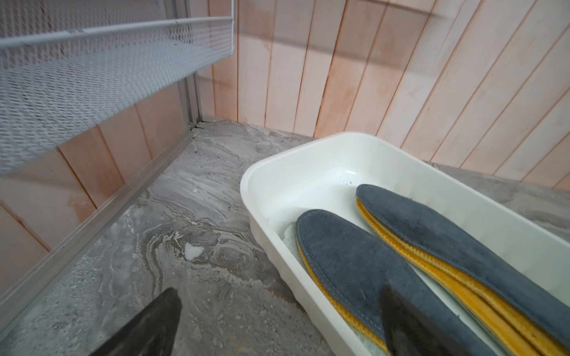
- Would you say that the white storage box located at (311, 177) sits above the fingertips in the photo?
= yes
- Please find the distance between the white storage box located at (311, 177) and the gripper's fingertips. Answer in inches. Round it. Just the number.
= 8
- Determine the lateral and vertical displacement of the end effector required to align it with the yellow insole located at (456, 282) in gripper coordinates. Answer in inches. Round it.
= right 7, then down 3
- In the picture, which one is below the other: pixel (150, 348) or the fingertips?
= pixel (150, 348)
